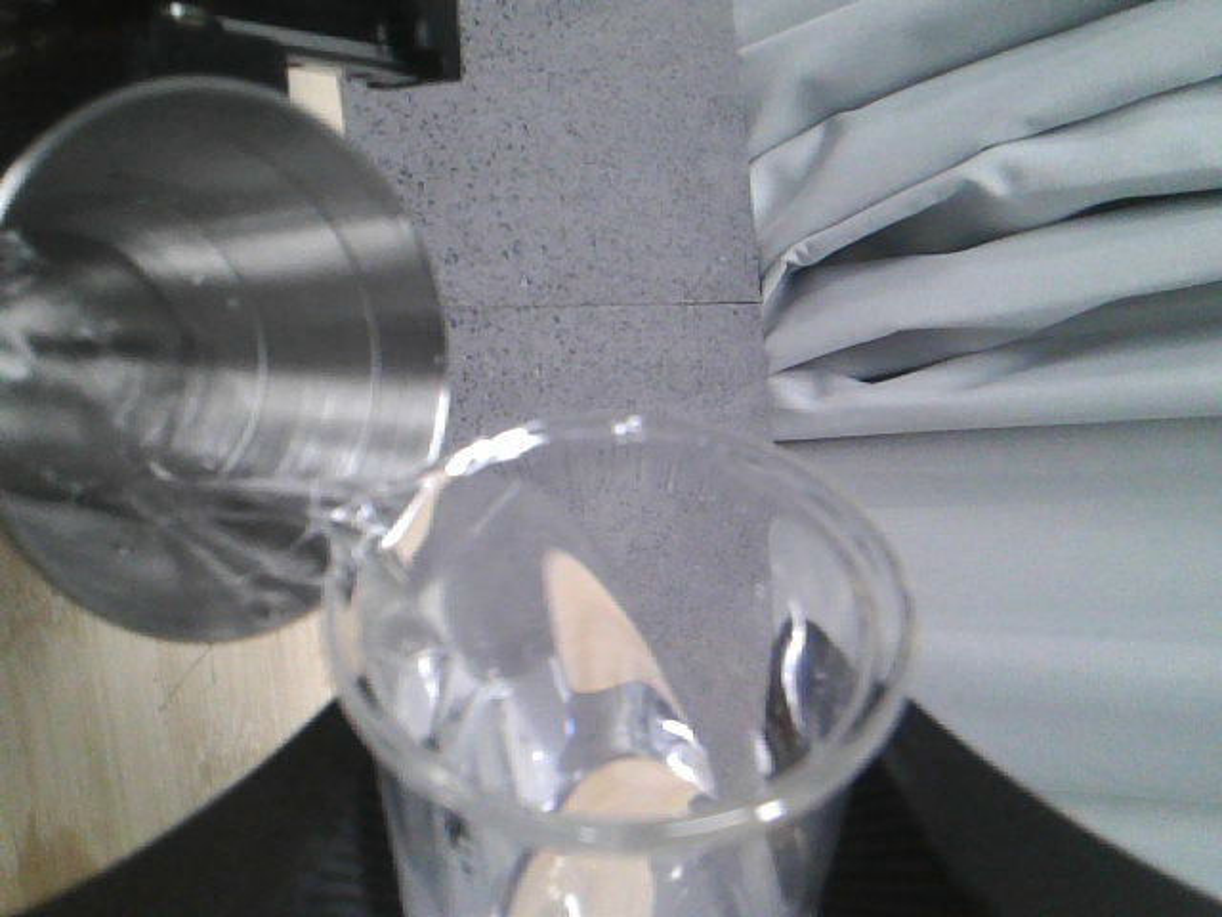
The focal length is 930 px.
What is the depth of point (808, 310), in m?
0.554
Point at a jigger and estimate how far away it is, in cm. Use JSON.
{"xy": [222, 339], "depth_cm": 10.2}
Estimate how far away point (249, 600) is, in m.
0.087
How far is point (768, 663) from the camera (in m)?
0.128
